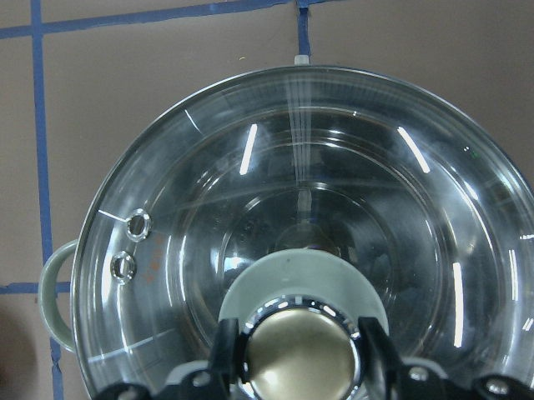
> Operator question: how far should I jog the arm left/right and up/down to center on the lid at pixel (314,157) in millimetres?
right 17 millimeters, then up 74 millimeters
